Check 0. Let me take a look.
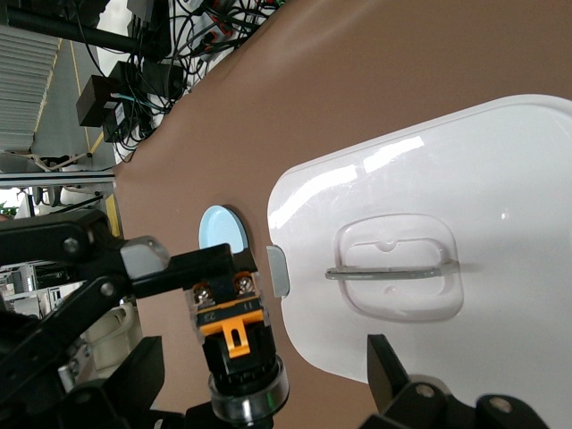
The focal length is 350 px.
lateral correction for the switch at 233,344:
Left.
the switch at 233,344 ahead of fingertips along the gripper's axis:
1 cm.
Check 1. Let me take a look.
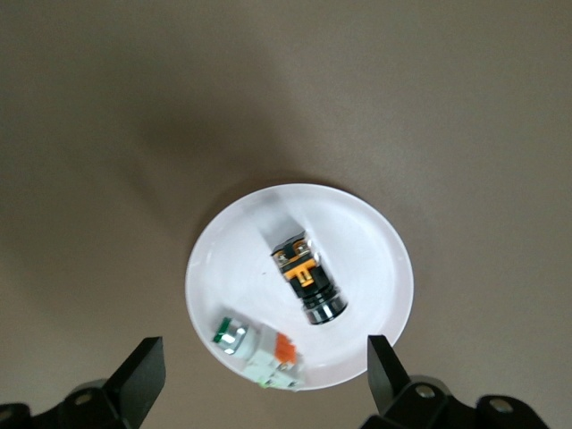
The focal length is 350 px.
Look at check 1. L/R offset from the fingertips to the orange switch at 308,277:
Right 3 cm.
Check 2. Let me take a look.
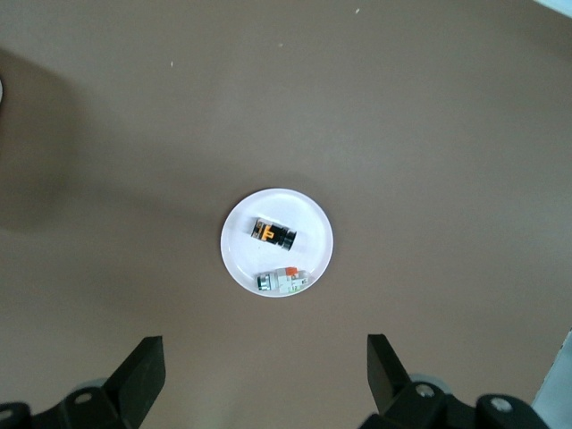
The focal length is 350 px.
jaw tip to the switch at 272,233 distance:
38 cm.
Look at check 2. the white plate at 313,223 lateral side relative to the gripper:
Right.
